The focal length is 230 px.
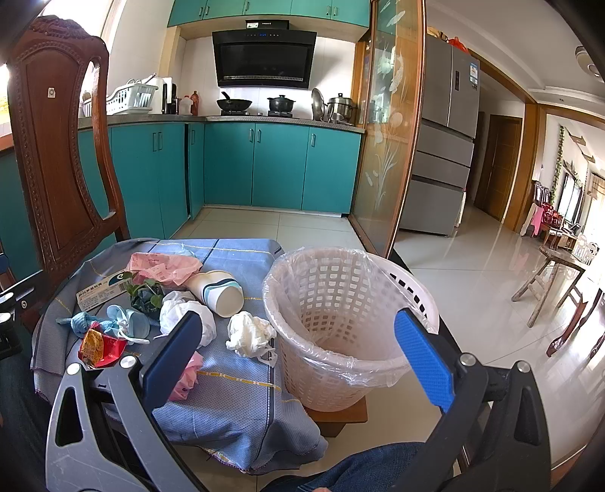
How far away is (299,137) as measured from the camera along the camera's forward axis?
66.44 inches

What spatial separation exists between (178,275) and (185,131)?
137.3 centimetres

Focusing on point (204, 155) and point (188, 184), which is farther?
point (204, 155)

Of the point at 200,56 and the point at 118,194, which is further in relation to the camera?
the point at 200,56

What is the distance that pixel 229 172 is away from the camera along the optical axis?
1787mm

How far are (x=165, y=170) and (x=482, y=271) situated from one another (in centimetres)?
237.9

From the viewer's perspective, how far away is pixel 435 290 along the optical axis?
1.210m

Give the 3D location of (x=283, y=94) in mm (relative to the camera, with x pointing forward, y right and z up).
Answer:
(1904, -152, 1454)

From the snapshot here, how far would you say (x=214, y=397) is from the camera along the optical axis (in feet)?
0.704

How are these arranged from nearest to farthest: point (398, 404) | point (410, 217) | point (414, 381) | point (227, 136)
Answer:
point (398, 404), point (414, 381), point (227, 136), point (410, 217)

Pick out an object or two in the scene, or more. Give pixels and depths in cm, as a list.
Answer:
- white crumpled tissue (251,334): 25.9 cm
- small wooden stand (336,416): 38.0 cm
- lined white basket (340,321): 50.9 cm
- fridge (442,166): 163.6 cm

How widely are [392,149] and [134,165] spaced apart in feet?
4.478

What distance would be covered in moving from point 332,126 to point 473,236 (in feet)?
6.603

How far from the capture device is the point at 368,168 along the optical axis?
5.314 feet

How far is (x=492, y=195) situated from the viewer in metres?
3.232

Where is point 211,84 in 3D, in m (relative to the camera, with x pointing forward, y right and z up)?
(1.822, -0.897, 1.635)

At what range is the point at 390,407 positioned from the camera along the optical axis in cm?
59.8

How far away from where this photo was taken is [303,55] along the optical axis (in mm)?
1561
